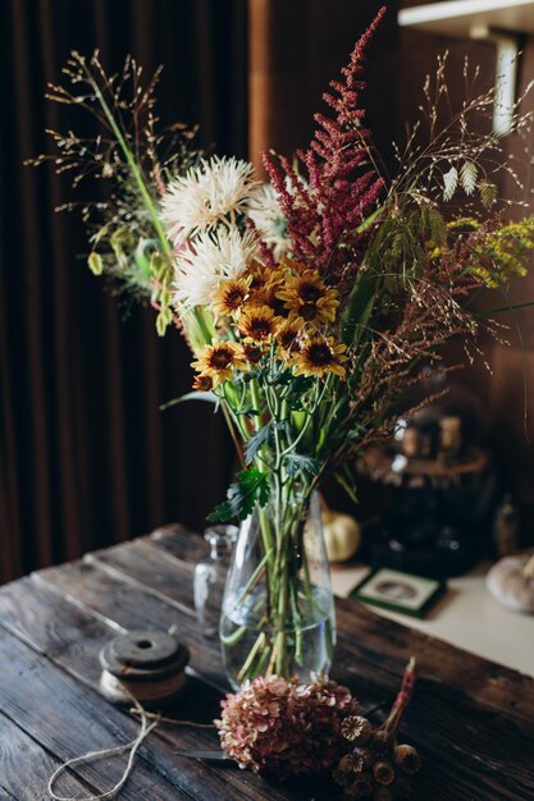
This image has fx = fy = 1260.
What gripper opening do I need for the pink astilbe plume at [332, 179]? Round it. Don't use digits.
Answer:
twelve centimetres
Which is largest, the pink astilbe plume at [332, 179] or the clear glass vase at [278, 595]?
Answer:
the pink astilbe plume
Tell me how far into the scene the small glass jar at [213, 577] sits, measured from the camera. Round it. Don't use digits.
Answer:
one hundred fifty-seven centimetres
